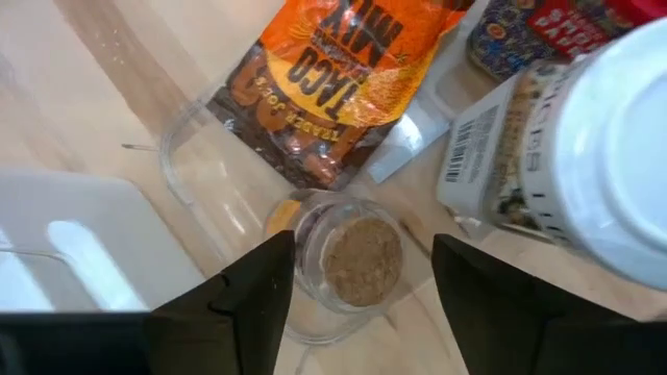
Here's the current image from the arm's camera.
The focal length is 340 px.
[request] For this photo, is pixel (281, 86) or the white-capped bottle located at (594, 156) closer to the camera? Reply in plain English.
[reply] The closer one is the white-capped bottle located at (594, 156).
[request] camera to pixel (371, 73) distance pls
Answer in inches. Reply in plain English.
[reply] Depth: 6.0 in.
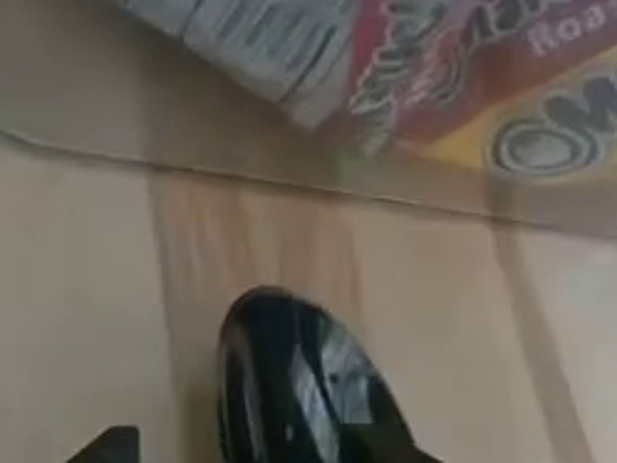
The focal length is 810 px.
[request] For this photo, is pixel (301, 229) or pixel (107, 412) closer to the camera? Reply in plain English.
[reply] The closer one is pixel (107, 412).
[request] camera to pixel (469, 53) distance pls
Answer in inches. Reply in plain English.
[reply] Depth: 5.9 in.
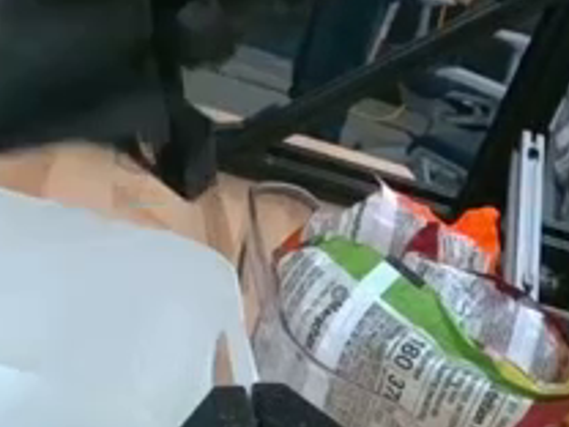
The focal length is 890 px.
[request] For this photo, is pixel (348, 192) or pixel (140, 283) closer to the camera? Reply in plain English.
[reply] The closer one is pixel (140, 283).
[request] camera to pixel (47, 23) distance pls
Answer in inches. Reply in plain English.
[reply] Depth: 11.2 in.
